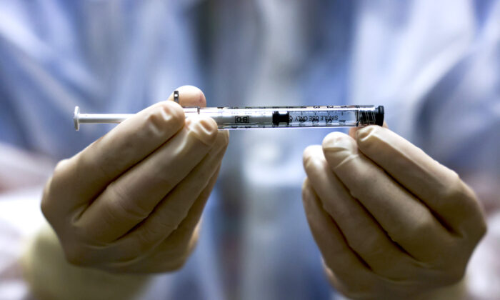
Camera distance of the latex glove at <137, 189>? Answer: It's roughly 12.0 cm from the lens.
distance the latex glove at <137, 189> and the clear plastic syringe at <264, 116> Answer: Around 5.3 cm, point to point.
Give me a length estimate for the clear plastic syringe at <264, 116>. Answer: It's 11.9 cm long.
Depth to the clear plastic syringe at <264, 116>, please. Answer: About 13.2 cm.
